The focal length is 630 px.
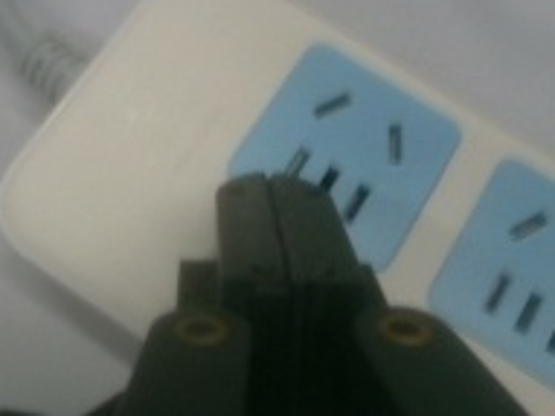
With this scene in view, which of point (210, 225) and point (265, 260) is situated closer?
point (265, 260)

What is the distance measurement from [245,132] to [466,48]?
7.6 cm

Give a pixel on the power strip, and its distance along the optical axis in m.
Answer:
(527, 260), 0.120 m

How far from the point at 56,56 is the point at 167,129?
0.102 feet

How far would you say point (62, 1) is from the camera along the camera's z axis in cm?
15.2

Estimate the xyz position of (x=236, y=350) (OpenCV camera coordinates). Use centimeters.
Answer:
(-0.5, 1.5, 6.8)

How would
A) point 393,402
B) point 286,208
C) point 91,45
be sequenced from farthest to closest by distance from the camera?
1. point 91,45
2. point 286,208
3. point 393,402

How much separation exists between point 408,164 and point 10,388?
9.3 cm

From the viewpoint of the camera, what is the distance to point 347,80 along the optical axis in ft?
0.406

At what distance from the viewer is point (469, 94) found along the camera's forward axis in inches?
6.39

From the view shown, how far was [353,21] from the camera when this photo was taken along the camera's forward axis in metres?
0.163

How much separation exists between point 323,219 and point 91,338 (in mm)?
70

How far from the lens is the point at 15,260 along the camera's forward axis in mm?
135

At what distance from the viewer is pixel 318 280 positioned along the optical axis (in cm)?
7.8

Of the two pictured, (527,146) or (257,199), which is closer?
(257,199)

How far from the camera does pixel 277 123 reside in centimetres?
12.0

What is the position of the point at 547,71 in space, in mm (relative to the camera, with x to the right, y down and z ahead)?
(68, -35, 167)

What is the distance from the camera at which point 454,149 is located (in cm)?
12.3
